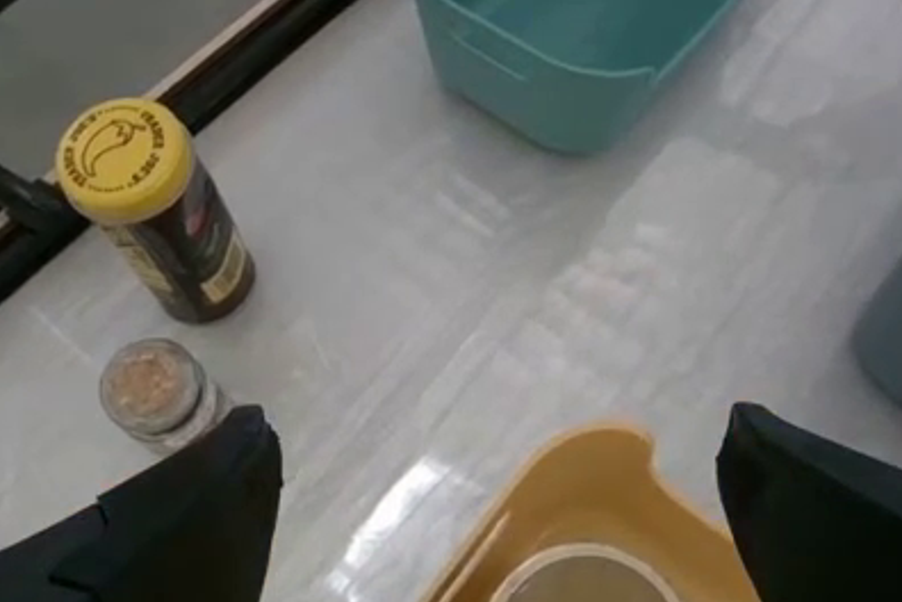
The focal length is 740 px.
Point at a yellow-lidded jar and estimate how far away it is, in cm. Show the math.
Location: (133, 174)
Endpoints: (118, 245), (207, 169)
Apparent span = √((207 - 118)² + (245 - 169)²) = 117 px
True span ≈ 4.6 cm
Distance from the camera = focal length × true span / apparent span = 740 × 4.6 / 117 = 29.1 cm
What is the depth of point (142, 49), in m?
1.547
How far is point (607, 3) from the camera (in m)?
0.440
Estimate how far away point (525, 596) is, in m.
0.202
